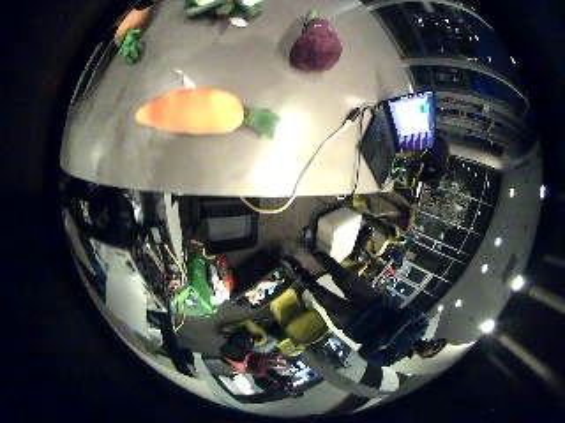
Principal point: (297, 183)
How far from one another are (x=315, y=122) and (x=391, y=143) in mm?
508

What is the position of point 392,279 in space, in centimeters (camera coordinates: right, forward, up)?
(234.0, 230.7, -260.4)

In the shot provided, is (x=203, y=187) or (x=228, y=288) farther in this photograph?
(x=228, y=288)

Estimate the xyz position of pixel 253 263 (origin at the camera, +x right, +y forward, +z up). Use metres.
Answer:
(-0.423, 1.021, -0.790)

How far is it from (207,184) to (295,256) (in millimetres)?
1513

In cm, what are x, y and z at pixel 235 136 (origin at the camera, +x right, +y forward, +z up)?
(-11.0, 20.7, 6.8)

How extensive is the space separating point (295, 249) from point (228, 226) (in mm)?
832

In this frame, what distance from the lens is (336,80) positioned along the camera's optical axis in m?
0.302

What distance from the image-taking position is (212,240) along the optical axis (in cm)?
79.0

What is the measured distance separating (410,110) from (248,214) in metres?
1.023

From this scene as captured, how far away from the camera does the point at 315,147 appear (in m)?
0.316

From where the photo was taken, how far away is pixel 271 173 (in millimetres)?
265

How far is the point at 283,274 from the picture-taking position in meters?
0.981

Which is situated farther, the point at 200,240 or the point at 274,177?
the point at 200,240

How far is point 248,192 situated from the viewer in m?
0.245

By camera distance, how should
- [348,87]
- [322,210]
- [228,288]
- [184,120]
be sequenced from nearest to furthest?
[184,120], [348,87], [228,288], [322,210]

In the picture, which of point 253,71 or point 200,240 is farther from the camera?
point 200,240

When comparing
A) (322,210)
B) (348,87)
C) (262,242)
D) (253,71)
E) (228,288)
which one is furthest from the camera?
(322,210)

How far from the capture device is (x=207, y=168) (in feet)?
0.629

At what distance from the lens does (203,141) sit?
17.9 centimetres

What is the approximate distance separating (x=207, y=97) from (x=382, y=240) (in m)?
3.360

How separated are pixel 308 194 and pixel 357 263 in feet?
8.770

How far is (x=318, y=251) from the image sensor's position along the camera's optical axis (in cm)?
133.5
